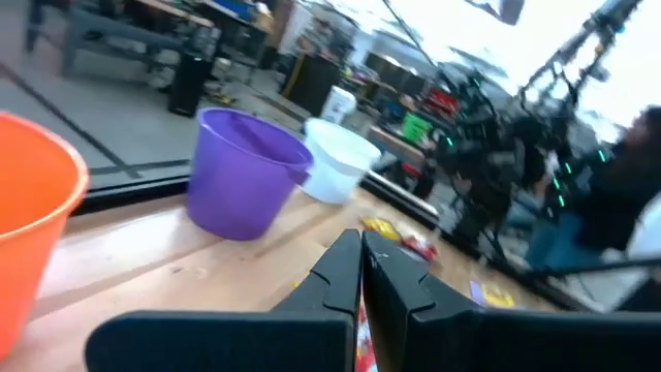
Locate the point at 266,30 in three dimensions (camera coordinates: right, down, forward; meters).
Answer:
(-0.916, -2.205, 4.636)

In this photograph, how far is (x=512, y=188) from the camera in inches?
25.53

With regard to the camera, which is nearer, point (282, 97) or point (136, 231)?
point (136, 231)

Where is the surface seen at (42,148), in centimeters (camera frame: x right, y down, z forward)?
(-17.9, -2.5, 20.4)

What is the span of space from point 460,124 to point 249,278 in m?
0.454

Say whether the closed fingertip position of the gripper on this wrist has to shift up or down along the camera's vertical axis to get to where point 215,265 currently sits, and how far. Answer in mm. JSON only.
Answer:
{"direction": "down", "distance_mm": 60}

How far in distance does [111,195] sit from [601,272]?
80.3 centimetres

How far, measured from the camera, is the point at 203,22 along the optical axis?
3436 millimetres

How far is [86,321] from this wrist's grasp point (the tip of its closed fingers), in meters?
0.239

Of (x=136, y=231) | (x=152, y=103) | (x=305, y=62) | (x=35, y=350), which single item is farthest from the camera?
(x=305, y=62)

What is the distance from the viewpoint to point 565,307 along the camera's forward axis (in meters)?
0.661

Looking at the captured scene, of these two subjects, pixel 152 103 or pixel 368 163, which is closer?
pixel 368 163

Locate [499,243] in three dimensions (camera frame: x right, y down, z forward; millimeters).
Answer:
(355, 116, 710)

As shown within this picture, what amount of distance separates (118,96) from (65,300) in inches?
133.12

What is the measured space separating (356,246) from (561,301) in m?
0.760

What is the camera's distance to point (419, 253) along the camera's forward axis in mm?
570

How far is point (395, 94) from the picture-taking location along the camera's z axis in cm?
440.1

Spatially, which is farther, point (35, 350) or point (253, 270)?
point (253, 270)

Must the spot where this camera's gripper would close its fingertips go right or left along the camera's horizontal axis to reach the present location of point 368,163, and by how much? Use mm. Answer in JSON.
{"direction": "right", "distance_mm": 54}

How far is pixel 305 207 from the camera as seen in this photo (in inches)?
22.18

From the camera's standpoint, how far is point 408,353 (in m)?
0.061

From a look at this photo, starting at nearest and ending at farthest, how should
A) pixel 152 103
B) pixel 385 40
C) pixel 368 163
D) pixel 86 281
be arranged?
pixel 86 281, pixel 368 163, pixel 152 103, pixel 385 40

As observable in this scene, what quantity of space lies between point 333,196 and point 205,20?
3.587m

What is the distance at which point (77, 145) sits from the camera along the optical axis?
2010 millimetres

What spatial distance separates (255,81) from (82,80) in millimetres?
2440

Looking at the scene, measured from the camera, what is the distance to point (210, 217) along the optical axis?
0.379 m

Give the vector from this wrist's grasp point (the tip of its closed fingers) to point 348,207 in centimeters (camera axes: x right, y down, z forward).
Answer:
(2.0, 1.6, 53.9)
